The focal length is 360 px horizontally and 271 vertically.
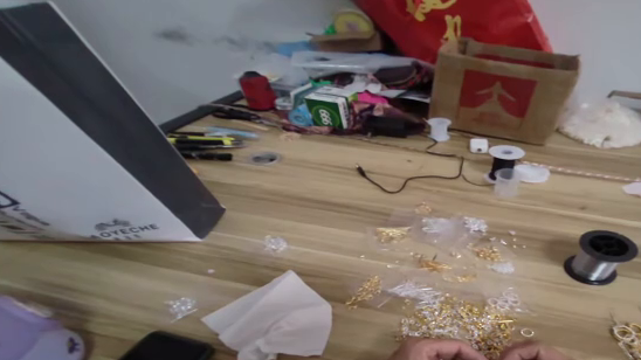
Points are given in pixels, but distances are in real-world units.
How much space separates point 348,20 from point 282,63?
0.640 ft

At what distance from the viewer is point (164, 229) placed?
550 millimetres

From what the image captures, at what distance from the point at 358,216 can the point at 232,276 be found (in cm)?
20.1

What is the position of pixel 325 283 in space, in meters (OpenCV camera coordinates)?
(0.001, 0.164, 0.439)

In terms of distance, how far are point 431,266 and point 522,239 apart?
148mm

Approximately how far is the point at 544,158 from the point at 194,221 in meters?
0.61

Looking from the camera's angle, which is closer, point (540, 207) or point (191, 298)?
point (191, 298)

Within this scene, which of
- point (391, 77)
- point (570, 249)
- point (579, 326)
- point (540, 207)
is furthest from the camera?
point (391, 77)

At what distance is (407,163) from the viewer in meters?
0.69

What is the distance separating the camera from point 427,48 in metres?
0.86

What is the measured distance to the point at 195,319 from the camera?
432 mm

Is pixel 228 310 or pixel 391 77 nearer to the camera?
pixel 228 310

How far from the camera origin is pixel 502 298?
14.16 inches

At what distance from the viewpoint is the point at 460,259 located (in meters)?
0.43

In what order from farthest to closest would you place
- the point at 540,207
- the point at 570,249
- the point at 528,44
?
the point at 528,44 > the point at 540,207 > the point at 570,249

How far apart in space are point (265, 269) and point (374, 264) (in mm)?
138

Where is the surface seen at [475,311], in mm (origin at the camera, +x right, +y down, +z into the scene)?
(164, 189, 351)

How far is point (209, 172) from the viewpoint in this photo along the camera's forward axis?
2.493ft

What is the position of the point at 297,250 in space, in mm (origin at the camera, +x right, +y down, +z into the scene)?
(-32, 124, 507)

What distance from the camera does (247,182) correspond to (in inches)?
27.74

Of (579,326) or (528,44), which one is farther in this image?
(528,44)

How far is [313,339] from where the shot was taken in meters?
0.36

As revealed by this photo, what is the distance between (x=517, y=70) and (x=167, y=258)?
0.68 m
